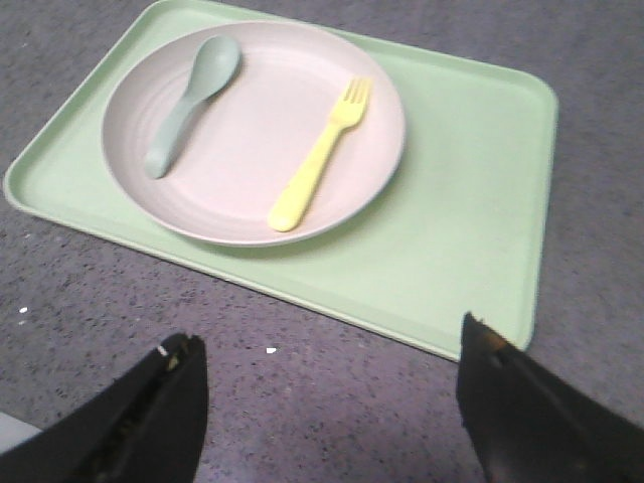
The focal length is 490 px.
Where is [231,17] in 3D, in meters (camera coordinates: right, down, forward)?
(-0.083, -0.202, 0.476)

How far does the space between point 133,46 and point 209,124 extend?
0.415 ft

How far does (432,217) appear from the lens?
1.185 ft

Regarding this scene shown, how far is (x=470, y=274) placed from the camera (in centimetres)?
33.8

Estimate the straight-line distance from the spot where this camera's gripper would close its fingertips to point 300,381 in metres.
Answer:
0.196

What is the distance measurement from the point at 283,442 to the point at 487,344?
21.6 cm

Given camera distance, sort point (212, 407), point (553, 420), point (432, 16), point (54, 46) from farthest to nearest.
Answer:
point (432, 16) > point (54, 46) > point (212, 407) > point (553, 420)

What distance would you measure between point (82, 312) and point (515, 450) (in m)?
0.303

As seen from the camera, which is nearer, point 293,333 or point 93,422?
point 93,422

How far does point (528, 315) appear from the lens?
1.027 ft

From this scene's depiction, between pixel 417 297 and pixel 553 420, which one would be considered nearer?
pixel 553 420

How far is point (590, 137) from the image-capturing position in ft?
1.333

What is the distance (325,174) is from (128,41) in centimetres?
23.1

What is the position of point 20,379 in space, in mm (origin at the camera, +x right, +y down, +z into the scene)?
(-180, 91, 301)

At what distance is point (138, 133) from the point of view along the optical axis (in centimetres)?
38.6

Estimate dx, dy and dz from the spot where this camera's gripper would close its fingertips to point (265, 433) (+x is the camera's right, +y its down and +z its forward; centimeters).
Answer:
(-3.4, 8.5, 17.1)

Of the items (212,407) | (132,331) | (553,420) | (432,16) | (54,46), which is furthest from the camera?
(432,16)

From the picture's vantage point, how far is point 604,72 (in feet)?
1.472

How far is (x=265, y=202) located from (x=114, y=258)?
111 mm

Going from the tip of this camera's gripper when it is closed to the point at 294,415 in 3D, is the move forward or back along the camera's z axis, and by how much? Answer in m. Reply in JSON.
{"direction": "forward", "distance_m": 0.176}

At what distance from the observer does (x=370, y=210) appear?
0.364 metres

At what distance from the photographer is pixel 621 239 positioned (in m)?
0.355

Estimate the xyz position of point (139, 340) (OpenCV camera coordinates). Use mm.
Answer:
(-113, 70, 315)

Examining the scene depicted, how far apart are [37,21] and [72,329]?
327 mm

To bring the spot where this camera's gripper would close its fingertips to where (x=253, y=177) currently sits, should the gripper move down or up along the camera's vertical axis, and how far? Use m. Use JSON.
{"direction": "up", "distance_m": 0.071}

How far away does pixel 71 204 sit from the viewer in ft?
1.195

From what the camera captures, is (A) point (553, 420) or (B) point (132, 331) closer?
(A) point (553, 420)
